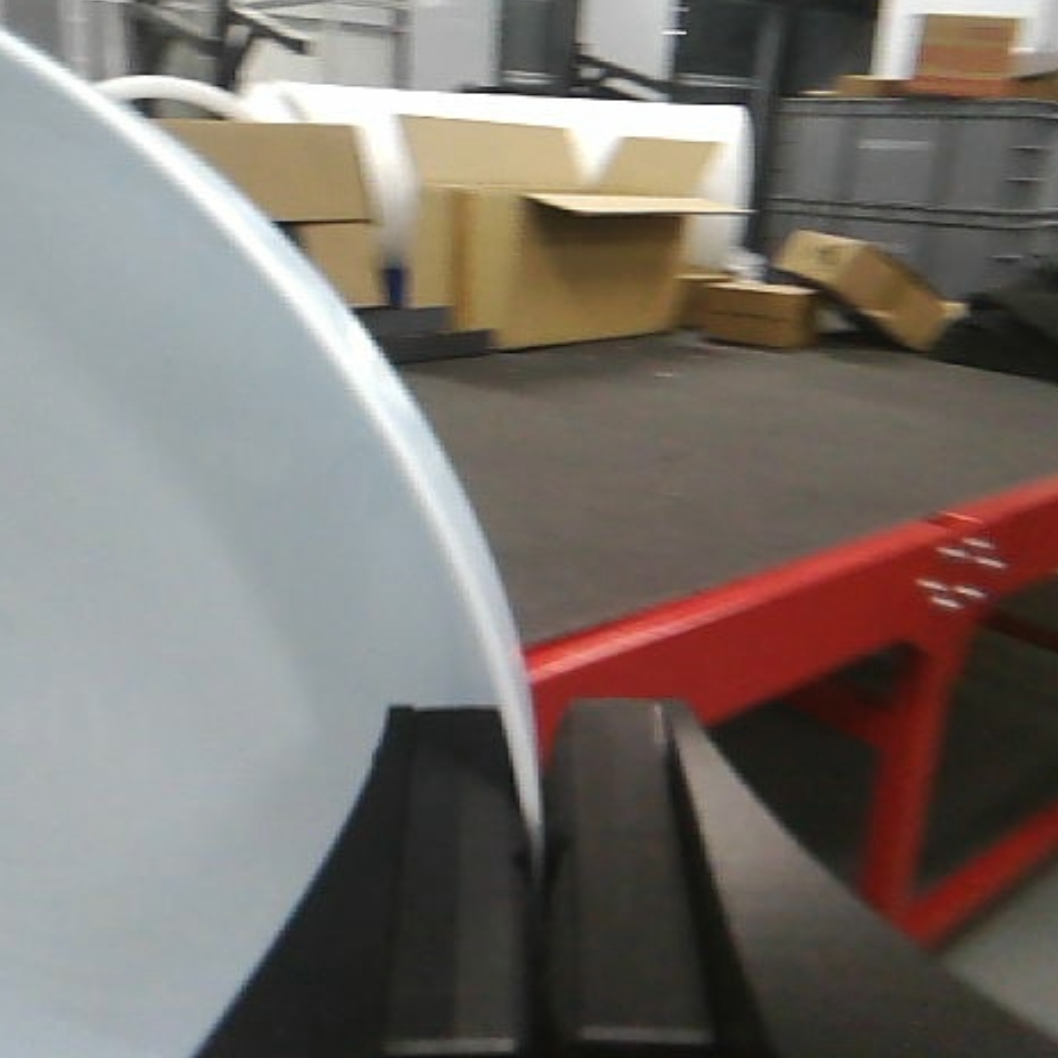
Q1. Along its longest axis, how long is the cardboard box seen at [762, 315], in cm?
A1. 21.1 centimeters.

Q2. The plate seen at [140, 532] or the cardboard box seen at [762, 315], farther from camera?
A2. The cardboard box.

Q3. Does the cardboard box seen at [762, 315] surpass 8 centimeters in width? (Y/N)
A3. Y.

